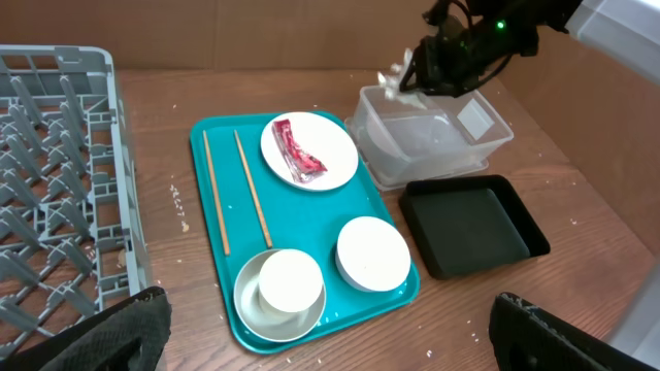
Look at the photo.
the surface at (372, 250) camera range (centimetres) ... 53.9
more distant: the surface at (289, 172) or the surface at (527, 79) ... surface at (527, 79)
direct distance the surface at (348, 224)–the surface at (538, 206) (centimetres) ... 50.4
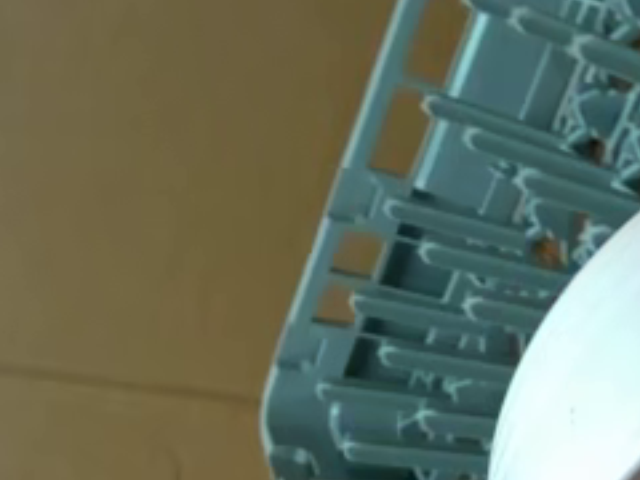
the surface at (489, 310) camera range (centimetres) ... 44.0
more distant: the surface at (110, 380) or the surface at (334, 478) ... surface at (110, 380)
direct distance the surface at (489, 310)–the surface at (110, 380) (centimetres) ... 27.4
